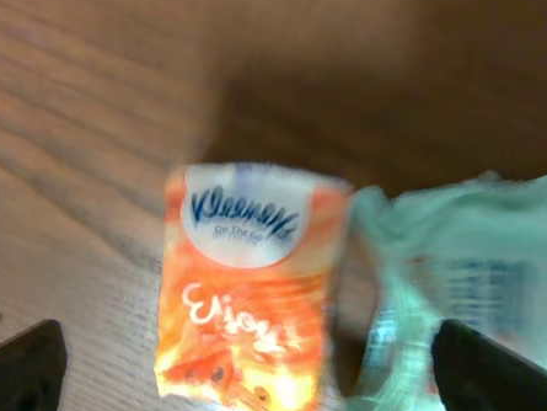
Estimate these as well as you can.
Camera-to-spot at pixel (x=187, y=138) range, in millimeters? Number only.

135

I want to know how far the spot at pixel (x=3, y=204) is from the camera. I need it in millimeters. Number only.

143

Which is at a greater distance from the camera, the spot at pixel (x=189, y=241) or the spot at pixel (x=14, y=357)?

spot at pixel (x=189, y=241)

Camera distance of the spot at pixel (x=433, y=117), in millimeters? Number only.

129

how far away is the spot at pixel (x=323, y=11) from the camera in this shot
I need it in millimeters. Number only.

127

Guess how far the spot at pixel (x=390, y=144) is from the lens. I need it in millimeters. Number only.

131

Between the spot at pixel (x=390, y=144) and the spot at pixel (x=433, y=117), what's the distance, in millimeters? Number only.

15

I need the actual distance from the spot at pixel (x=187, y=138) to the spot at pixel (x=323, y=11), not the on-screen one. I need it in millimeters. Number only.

60

